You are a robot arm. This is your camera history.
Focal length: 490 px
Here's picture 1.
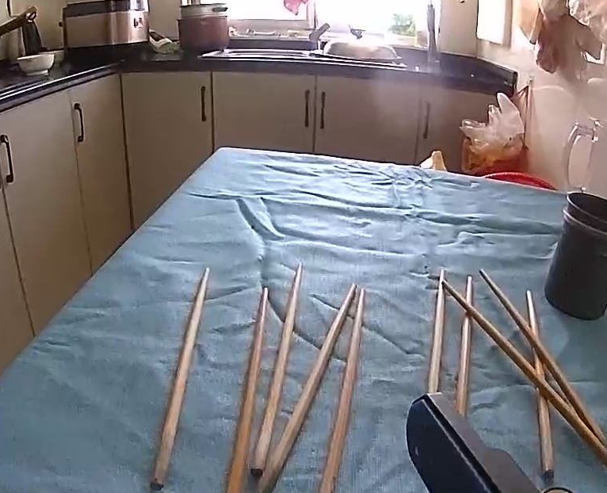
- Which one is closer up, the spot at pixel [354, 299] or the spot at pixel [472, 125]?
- the spot at pixel [354, 299]
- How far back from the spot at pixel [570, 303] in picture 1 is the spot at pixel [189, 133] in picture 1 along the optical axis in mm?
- about 1320 mm
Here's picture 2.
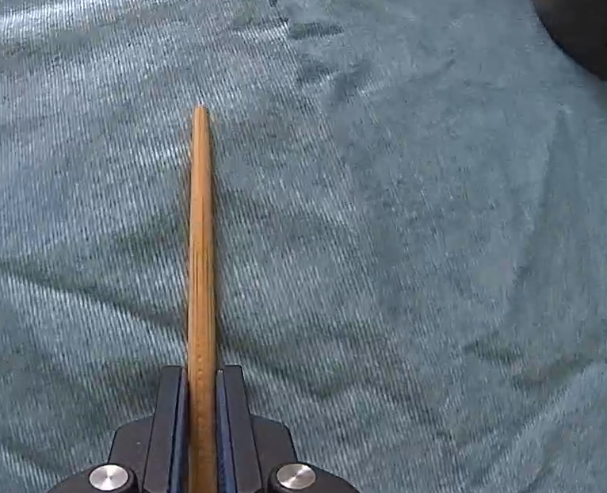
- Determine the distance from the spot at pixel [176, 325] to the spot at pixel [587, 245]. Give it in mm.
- about 149 mm
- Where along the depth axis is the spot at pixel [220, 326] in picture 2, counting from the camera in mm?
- about 130 mm
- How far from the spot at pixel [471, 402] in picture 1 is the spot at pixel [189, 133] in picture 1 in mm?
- about 1618 mm
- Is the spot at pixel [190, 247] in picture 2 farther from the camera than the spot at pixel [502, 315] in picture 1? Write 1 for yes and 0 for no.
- 0
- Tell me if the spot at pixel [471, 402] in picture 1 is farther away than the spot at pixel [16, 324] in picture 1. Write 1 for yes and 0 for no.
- 0
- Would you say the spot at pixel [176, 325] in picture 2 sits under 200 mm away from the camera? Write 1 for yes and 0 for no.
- 1
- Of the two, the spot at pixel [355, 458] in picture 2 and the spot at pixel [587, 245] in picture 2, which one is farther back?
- the spot at pixel [587, 245] in picture 2
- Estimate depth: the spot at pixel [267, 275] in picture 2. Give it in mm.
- about 137 mm
